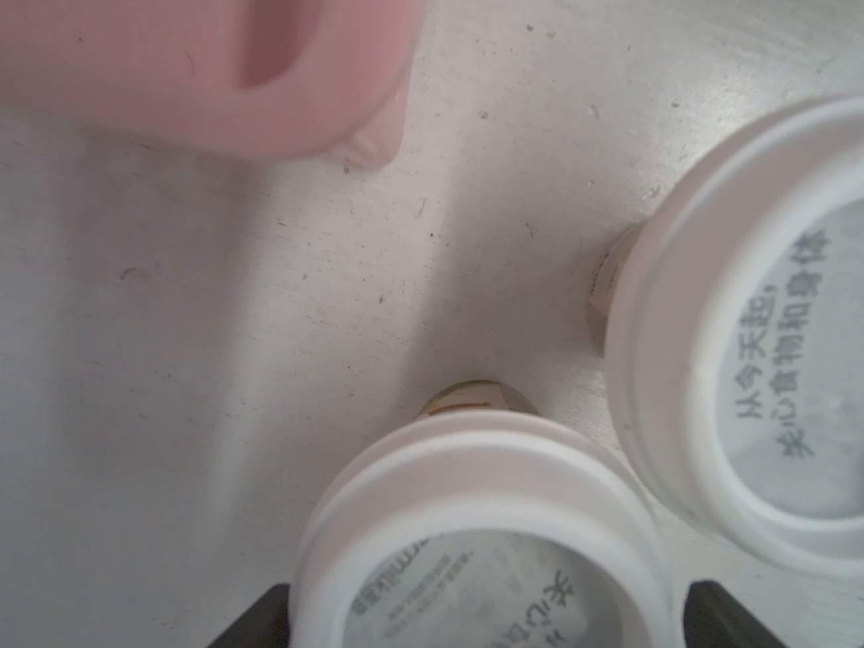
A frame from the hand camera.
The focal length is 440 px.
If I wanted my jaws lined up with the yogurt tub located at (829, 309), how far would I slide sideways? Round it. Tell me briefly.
Roughly 0.05 m right for the yogurt tub located at (829, 309).
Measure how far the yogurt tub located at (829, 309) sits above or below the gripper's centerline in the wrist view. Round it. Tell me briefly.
Jog 0.06 m up.
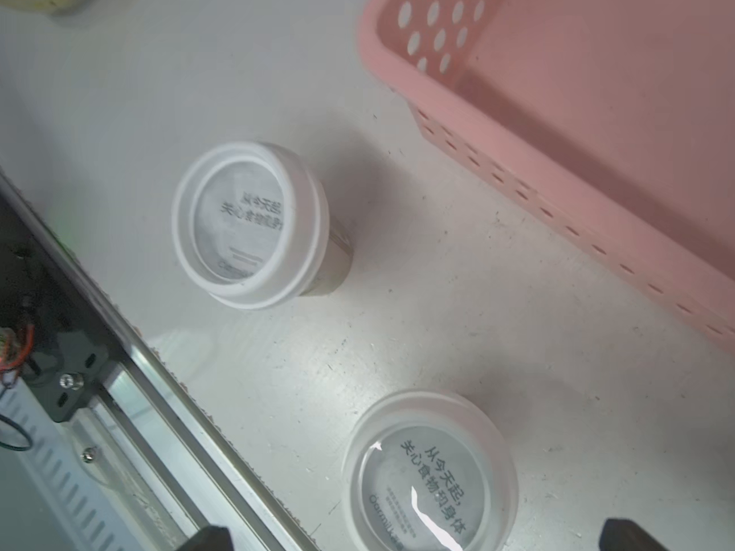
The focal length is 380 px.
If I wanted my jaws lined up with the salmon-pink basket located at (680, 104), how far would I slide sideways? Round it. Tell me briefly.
Roughly 0.14 m right for the salmon-pink basket located at (680, 104).
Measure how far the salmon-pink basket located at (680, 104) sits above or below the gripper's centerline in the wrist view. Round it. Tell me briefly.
Jog 0.09 m up.
